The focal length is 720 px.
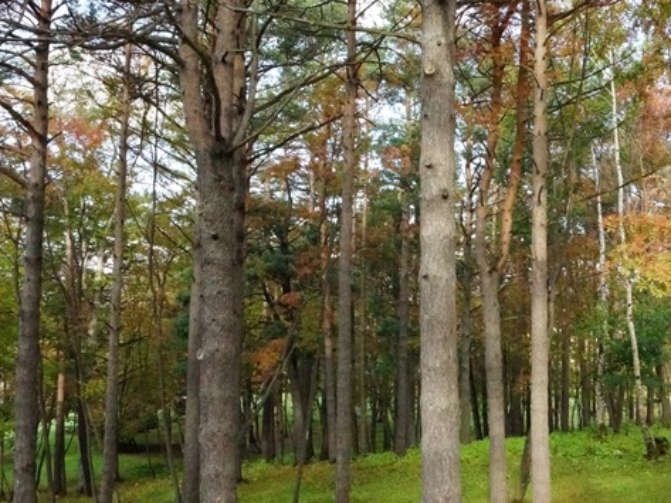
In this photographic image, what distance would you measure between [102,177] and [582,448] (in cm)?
1591

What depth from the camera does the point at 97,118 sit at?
20.3 m

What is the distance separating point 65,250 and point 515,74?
1738 cm

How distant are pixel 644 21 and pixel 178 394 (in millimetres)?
23448

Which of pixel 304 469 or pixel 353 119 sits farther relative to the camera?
pixel 304 469

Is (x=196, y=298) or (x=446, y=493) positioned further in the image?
(x=196, y=298)

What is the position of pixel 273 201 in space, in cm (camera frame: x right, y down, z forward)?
(-192, -165, 2487)

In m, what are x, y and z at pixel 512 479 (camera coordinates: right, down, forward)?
(3.97, 5.11, 15.57)

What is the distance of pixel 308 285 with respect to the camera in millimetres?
24884

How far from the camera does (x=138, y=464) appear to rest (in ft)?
110

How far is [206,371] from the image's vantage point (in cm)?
976

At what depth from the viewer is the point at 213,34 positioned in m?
11.7

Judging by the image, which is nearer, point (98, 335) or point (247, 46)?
point (247, 46)

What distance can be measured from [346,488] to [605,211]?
17788 mm

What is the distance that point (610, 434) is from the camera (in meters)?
21.4

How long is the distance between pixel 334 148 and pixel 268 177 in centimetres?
425

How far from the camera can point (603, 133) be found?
16832 millimetres

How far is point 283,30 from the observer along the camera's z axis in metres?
11.7

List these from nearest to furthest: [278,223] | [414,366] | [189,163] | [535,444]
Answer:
[535,444] < [189,163] < [278,223] < [414,366]

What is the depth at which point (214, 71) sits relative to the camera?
9703mm

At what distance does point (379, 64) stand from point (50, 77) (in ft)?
34.4

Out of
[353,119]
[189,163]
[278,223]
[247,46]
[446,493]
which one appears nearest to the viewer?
[446,493]

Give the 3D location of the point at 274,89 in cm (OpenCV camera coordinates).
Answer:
(-107, -307, 1419)
